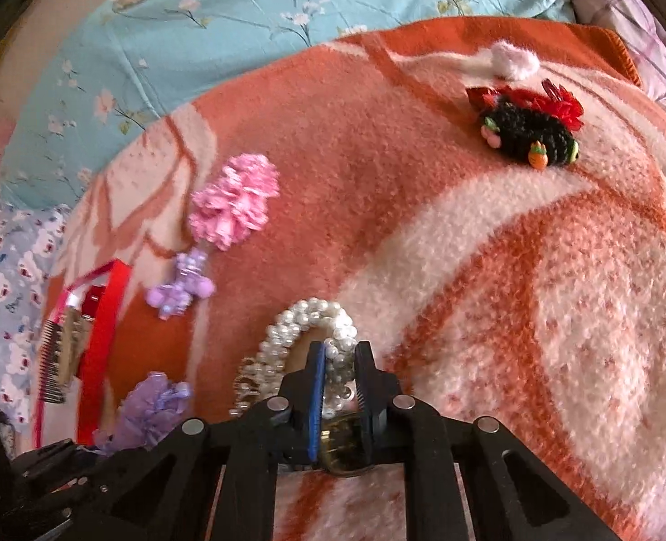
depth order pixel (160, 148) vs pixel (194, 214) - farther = pixel (160, 148)
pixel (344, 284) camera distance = 6.0 inches
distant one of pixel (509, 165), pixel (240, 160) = pixel (240, 160)
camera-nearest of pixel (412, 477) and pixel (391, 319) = pixel (412, 477)
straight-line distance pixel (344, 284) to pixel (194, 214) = 6.4 inches
